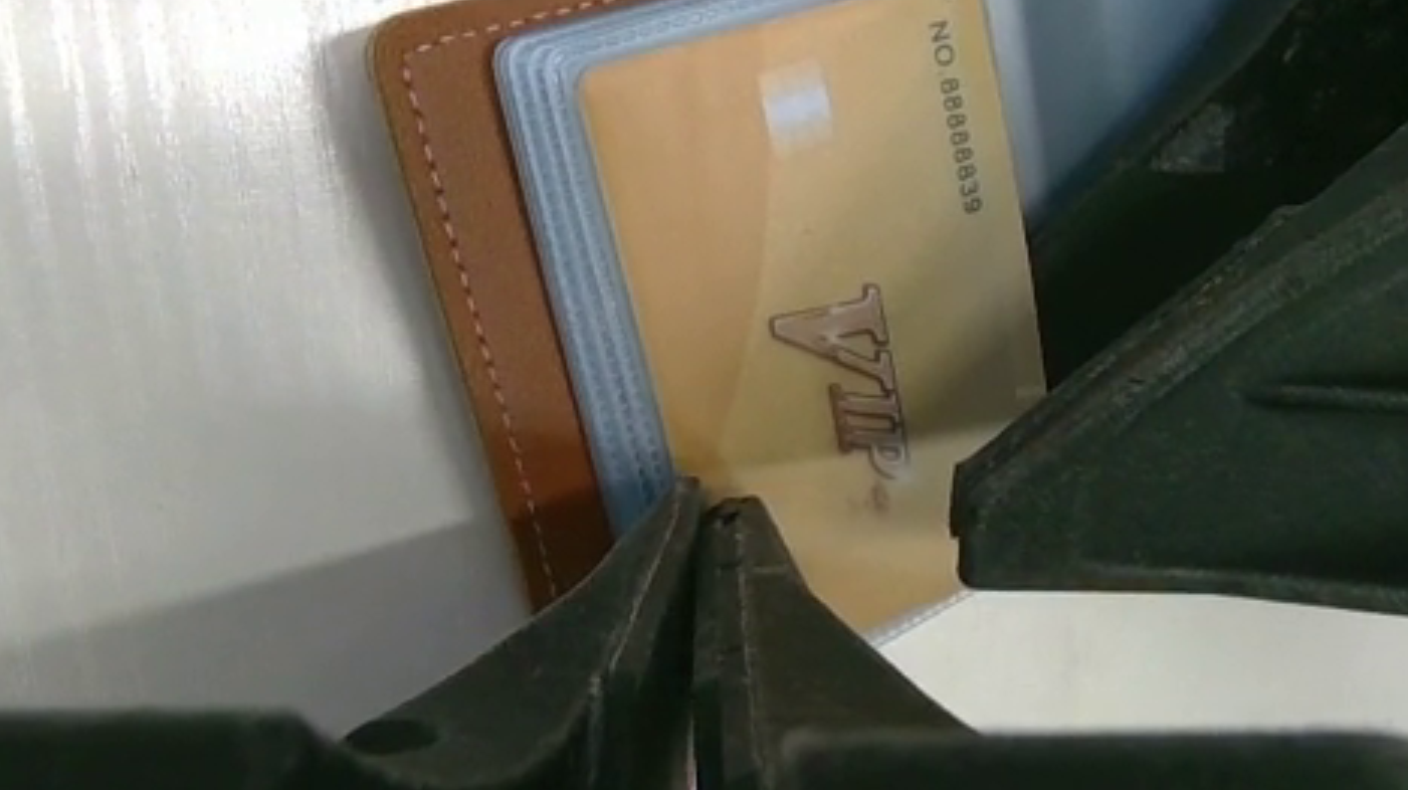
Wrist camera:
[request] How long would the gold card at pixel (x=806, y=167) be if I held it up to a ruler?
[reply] about 8.2 cm
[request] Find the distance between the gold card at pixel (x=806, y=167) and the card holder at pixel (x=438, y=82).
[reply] about 4.5 cm
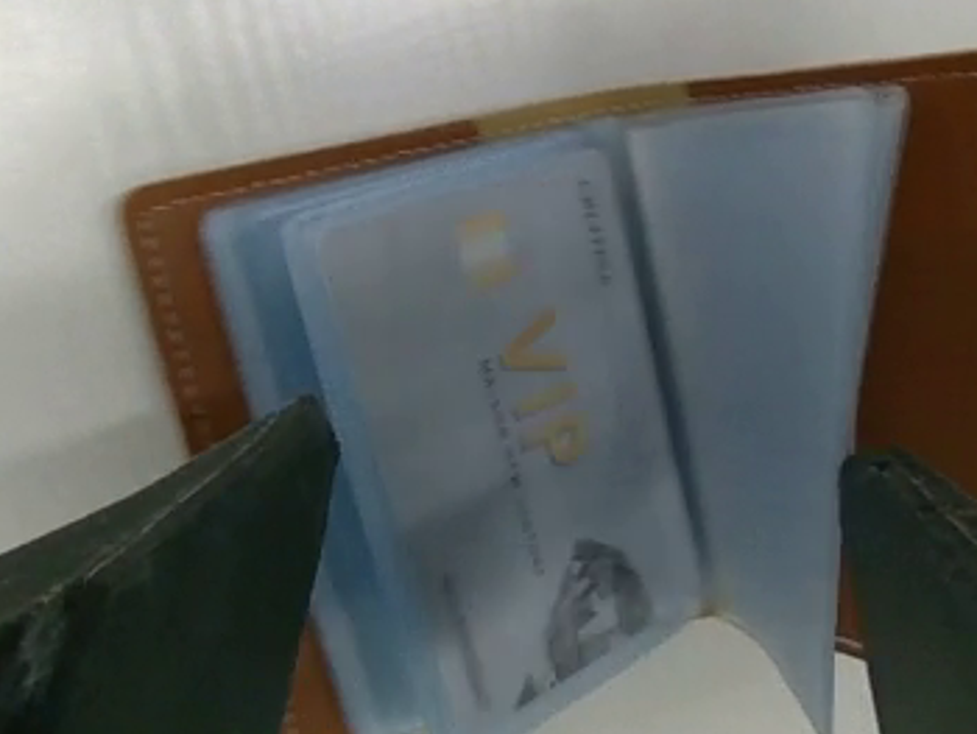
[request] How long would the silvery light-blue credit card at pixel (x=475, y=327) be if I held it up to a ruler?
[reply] about 9.2 cm
